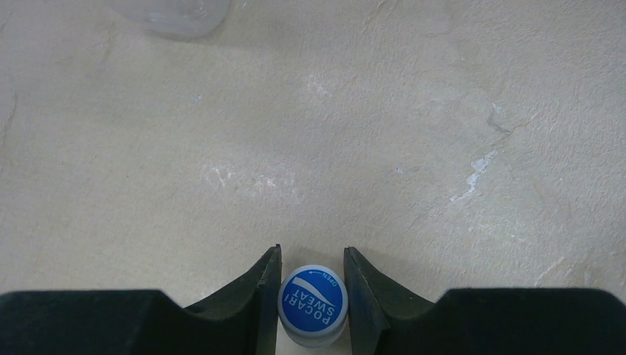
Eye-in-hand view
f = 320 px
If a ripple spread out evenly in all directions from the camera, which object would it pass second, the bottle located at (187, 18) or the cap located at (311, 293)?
the bottle
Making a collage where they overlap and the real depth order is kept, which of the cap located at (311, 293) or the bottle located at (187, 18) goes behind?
the bottle
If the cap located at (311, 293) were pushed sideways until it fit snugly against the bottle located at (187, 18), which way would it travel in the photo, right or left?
left
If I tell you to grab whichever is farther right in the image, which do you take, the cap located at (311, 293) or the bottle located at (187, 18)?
the cap
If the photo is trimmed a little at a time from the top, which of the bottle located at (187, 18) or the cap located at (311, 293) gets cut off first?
the bottle
